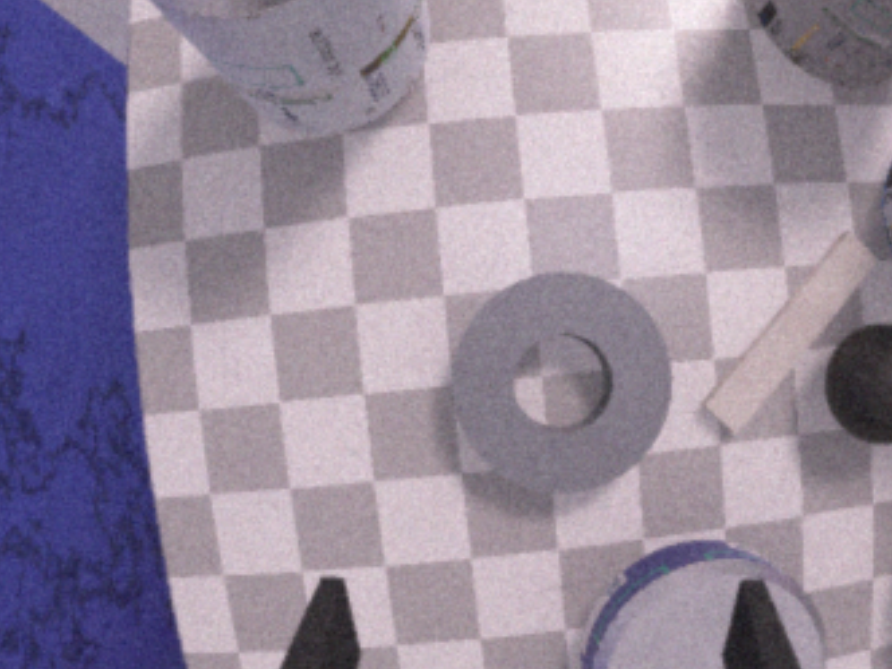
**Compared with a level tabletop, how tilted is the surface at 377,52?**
Roughly 90 degrees.

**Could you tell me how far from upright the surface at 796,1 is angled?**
Roughly 0 degrees.

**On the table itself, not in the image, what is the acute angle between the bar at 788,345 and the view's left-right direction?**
Roughly 48 degrees.

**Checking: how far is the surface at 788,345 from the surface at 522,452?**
Roughly 10cm.

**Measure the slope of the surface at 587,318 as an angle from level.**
Roughly 1 degree.

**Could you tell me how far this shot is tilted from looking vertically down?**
Roughly 3 degrees.

